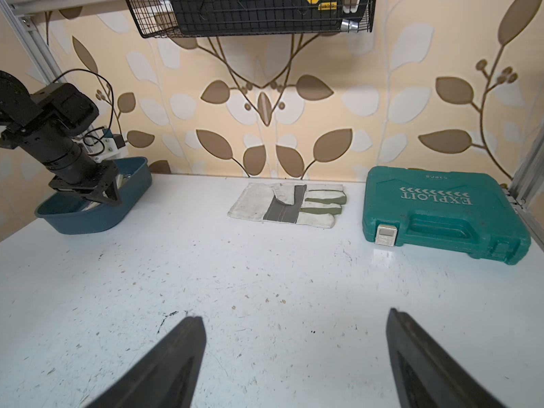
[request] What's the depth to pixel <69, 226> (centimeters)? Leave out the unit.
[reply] 54.3
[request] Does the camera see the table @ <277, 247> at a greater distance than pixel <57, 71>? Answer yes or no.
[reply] No.
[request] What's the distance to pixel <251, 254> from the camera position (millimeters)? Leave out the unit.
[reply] 441
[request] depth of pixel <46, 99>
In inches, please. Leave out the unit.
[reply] 15.2
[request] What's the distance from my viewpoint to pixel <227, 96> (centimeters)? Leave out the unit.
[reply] 56.6
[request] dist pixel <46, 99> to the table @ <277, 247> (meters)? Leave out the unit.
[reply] 0.435
